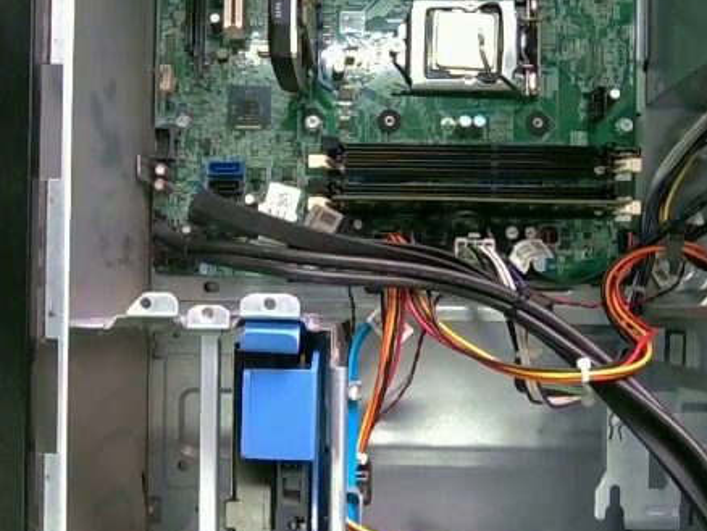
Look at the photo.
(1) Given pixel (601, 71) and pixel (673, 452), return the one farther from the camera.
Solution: pixel (601, 71)
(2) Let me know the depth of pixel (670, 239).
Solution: 291 mm
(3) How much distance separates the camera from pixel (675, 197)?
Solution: 333 mm
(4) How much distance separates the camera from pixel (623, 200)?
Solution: 305 mm
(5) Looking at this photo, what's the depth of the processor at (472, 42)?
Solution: 329 mm
